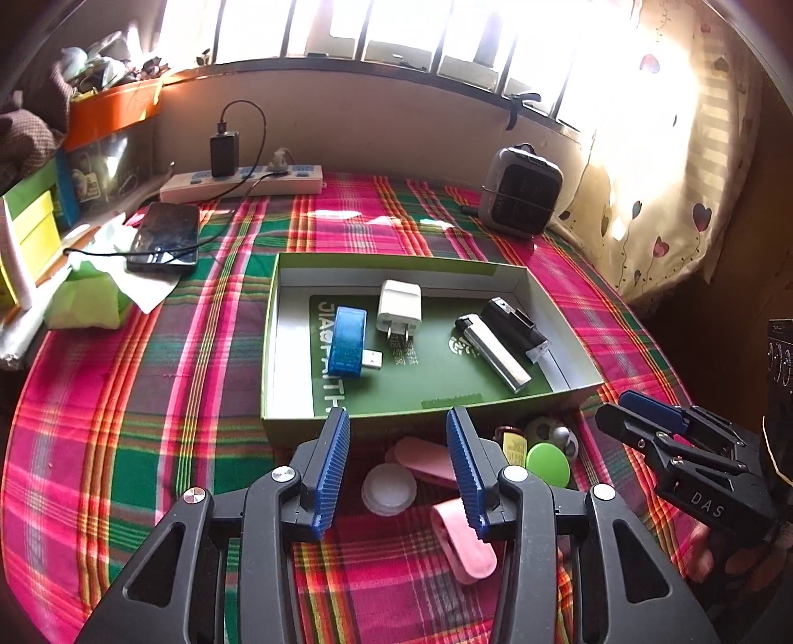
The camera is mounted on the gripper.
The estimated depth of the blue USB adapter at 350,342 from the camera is 20.2 cm.
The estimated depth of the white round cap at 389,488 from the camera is 14.2 cm.
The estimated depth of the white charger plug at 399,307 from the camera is 23.1 cm.
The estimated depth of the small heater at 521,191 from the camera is 38.4 cm.
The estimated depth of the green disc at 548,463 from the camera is 15.2 cm.
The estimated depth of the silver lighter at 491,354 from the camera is 23.1 cm.
